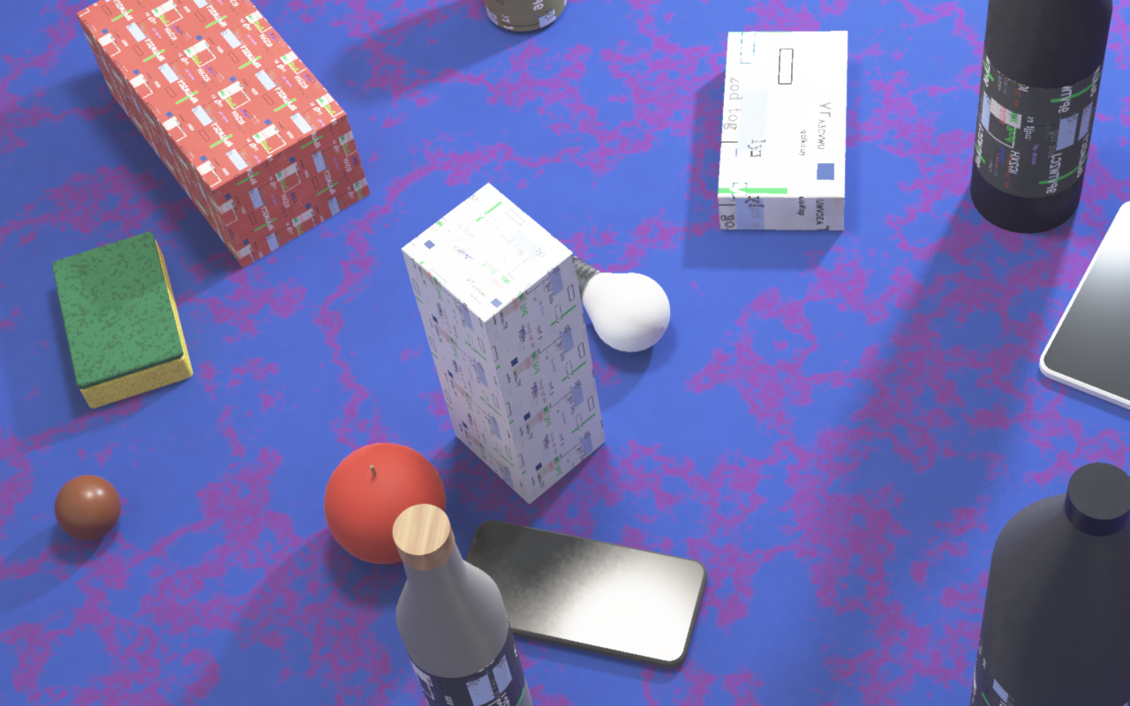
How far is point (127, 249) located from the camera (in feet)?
4.614

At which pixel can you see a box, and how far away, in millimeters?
(508, 340), 1147 millimeters

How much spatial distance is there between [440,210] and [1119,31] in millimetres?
519

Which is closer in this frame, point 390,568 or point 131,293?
point 390,568

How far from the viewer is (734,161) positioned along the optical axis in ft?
4.535

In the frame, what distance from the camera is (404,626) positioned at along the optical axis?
3.551ft

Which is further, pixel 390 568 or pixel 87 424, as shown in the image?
pixel 87 424

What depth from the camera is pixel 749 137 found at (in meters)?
1.393

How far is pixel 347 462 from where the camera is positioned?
1.245 meters

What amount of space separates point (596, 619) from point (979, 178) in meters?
0.410

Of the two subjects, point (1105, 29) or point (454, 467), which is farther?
point (454, 467)

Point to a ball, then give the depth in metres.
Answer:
[87,507], 1.278 metres

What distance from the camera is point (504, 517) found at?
128.6 cm

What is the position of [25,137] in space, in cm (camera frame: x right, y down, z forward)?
(-41.5, -16.6, 152.0)

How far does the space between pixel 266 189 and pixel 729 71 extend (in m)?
0.343

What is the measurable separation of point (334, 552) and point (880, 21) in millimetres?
582

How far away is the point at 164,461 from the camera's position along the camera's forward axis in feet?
4.391

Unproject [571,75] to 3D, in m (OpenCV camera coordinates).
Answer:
(0.005, -0.210, 1.495)

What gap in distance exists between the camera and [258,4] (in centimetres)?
157.4
